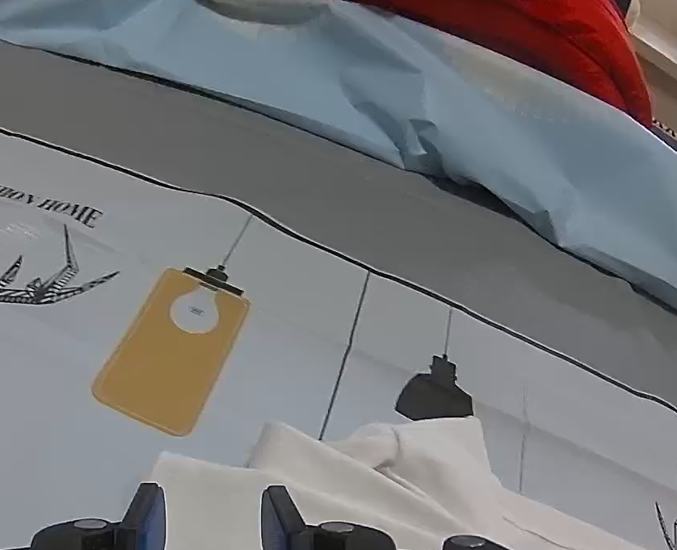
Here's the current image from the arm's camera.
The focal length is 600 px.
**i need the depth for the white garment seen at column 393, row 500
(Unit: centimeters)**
27.9 centimeters.

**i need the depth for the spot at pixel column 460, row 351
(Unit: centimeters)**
43.3 centimeters.

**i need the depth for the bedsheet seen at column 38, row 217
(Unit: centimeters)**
38.4 centimeters.

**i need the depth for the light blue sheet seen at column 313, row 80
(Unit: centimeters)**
60.5 centimeters.

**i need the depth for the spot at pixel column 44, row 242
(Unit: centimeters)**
37.1 centimeters.

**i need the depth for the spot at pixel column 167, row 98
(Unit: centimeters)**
55.2 centimeters.

